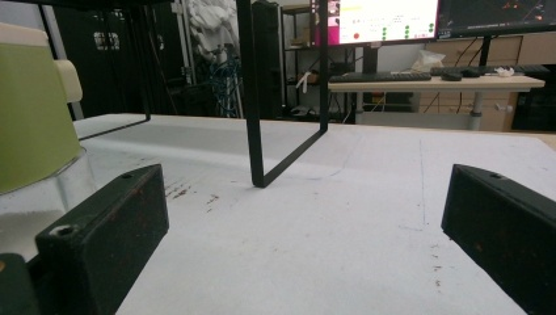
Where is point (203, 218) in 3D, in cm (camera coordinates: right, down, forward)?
(-5.5, 4.6, 21.1)

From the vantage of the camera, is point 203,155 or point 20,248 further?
point 203,155

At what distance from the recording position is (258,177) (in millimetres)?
248

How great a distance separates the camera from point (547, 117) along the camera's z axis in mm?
1462

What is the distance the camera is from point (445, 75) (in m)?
1.174

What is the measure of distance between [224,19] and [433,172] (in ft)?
9.093

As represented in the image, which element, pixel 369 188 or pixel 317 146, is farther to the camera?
pixel 317 146

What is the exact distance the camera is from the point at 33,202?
0.102 m

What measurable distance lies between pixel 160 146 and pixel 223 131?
0.096 m

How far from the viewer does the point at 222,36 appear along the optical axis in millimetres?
2655

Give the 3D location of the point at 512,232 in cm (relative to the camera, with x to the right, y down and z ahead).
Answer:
(5.6, 1.8, 6.7)

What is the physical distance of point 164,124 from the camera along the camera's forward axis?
0.525m

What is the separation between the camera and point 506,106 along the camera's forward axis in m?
1.488

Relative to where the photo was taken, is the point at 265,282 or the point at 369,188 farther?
the point at 369,188

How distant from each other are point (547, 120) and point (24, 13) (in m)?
2.811

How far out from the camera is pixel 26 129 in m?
0.096

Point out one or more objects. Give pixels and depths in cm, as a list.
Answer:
- jar [33, 124]: 9.9 cm
